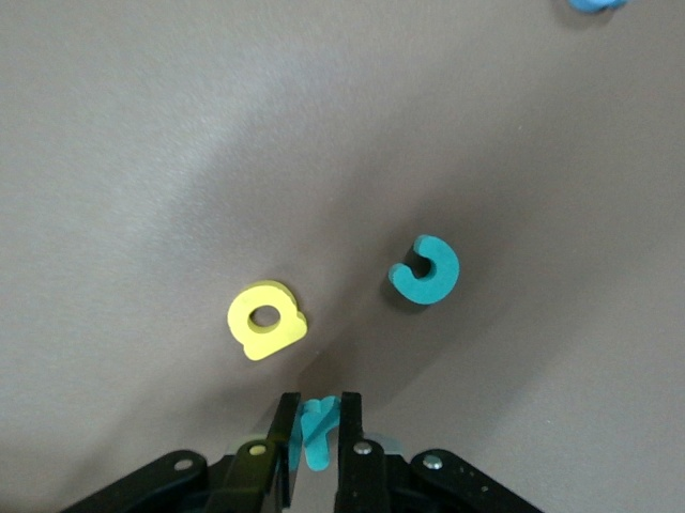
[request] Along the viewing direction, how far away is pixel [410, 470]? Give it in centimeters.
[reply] 11.1 cm
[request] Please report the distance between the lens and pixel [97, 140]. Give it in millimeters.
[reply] 138 mm
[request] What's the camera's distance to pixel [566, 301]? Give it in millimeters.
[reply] 169 mm
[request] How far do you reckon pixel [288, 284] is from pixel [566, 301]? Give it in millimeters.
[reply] 113 mm
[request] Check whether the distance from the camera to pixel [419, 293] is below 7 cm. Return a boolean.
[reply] false
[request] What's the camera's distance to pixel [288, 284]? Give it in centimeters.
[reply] 15.4 cm
